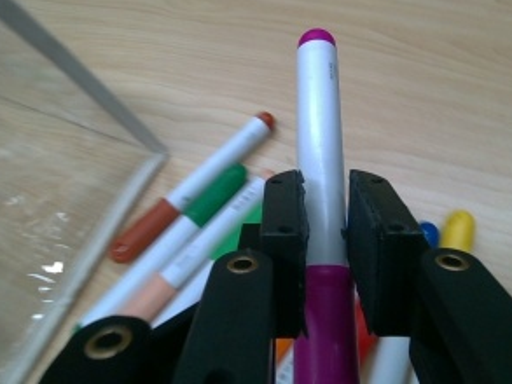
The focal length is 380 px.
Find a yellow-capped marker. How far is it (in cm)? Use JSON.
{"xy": [456, 231], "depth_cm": 20.2}
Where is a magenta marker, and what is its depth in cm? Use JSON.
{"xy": [325, 362], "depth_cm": 8.9}
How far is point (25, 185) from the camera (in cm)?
27.4
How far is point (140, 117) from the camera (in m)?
0.290
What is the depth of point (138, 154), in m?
0.272
